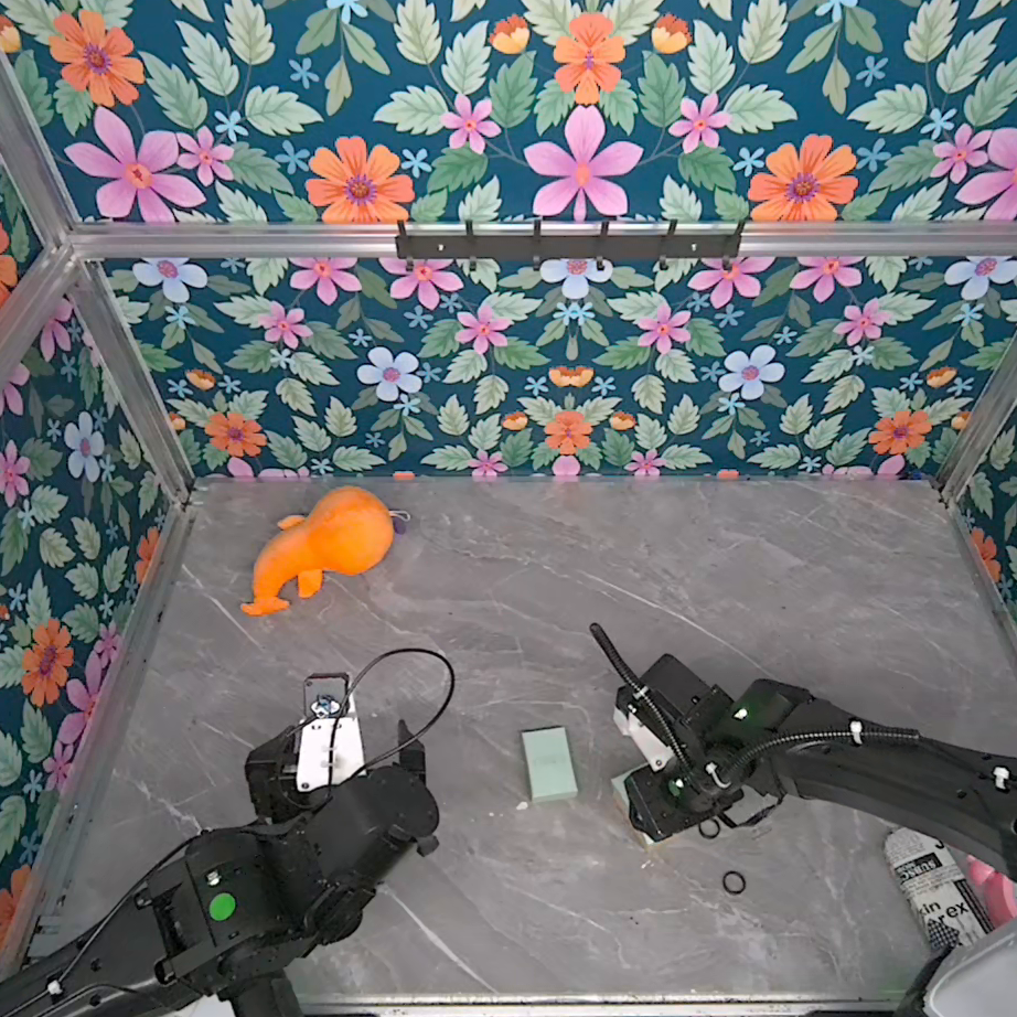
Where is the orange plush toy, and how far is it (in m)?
(348, 532), 1.082 m
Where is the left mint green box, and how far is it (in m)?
(547, 757), 0.920 m
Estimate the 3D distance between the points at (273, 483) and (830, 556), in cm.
83.8
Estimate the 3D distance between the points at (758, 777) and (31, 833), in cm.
81.6
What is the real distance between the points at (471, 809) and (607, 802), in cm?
15.4
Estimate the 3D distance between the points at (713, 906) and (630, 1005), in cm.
12.9
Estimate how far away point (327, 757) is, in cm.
59.9
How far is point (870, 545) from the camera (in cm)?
115.5
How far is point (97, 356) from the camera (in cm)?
105.0
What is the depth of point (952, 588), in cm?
110.5
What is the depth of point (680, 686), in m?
0.694
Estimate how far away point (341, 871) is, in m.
0.516
